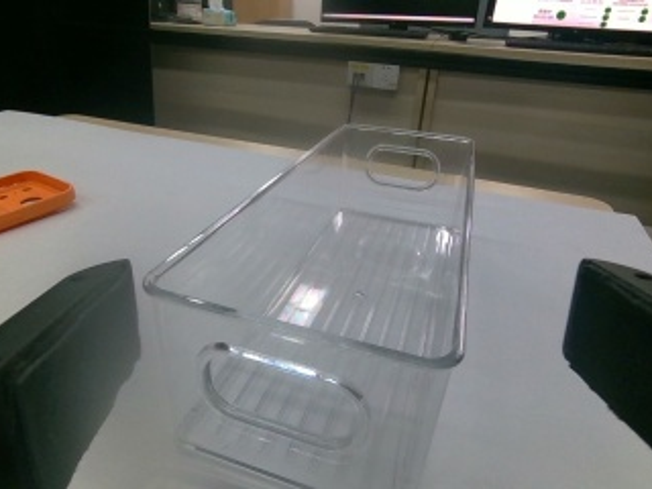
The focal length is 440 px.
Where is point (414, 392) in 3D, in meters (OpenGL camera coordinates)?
(0.024, -0.040, -0.121)

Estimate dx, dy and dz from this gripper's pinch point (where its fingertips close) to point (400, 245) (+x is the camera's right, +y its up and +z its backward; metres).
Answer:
(0.048, 0.006, -0.209)

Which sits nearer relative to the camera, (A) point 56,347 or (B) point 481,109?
(A) point 56,347

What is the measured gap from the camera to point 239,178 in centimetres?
43.0

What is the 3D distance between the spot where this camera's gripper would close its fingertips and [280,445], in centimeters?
9.8

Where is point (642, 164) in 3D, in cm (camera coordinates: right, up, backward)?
(96.2, 24.5, -136.8)

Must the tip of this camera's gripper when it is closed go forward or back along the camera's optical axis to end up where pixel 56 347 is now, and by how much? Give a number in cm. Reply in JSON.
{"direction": "back", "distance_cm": 5.2}

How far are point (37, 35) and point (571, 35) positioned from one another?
1.715 metres

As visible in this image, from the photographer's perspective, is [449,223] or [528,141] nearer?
[449,223]

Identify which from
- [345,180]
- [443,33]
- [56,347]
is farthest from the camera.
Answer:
[443,33]

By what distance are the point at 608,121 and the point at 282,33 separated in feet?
3.412

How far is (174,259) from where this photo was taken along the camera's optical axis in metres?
0.149

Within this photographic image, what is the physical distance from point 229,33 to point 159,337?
1.546 m

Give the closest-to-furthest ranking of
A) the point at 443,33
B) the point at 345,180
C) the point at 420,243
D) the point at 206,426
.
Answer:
the point at 206,426 < the point at 420,243 < the point at 345,180 < the point at 443,33

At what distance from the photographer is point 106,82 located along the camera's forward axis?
4.622ft

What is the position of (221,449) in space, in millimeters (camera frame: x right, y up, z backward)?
(-41, -79, -169)

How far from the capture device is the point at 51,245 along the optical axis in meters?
0.299

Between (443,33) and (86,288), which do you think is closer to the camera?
(86,288)

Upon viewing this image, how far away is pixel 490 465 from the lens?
0.173m

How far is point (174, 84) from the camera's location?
167.4 cm

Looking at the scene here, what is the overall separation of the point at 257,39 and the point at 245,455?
5.115ft

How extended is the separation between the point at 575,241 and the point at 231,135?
152.1 cm

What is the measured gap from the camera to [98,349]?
0.237ft

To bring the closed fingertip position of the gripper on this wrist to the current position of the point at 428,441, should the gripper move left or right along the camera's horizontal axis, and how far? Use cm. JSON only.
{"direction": "right", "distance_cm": 2.5}

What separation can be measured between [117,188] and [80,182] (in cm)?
4.0

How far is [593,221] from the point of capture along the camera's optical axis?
38.6 centimetres

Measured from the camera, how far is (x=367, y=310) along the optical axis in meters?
0.253
